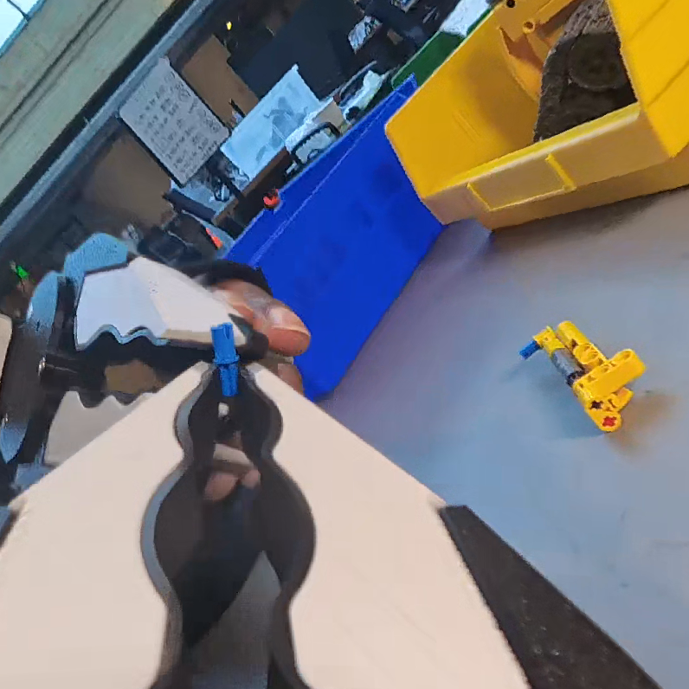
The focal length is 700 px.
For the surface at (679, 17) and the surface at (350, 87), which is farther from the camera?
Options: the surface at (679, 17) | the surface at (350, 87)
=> the surface at (350, 87)
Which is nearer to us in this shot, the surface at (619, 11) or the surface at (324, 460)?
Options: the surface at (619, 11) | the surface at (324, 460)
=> the surface at (324, 460)
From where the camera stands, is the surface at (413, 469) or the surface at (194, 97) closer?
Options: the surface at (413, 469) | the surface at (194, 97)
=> the surface at (413, 469)
